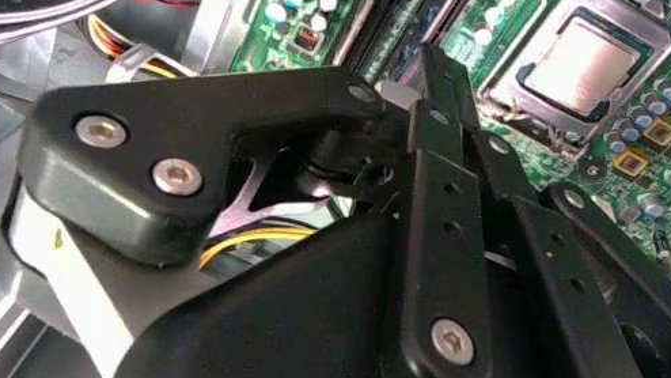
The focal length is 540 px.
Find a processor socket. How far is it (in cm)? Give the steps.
Location: (575, 65)
Edges: (519, 129), (632, 1)
Span in pixels = √((632 - 519)² + (129 - 1)²) = 171 px
Physical span ≈ 6.6 cm
Distance = focal length × physical span / span in pixels = 540 × 6.6 / 171 = 20.8 cm
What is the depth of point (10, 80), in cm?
17.9
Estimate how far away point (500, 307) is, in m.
0.085
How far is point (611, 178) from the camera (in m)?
0.236
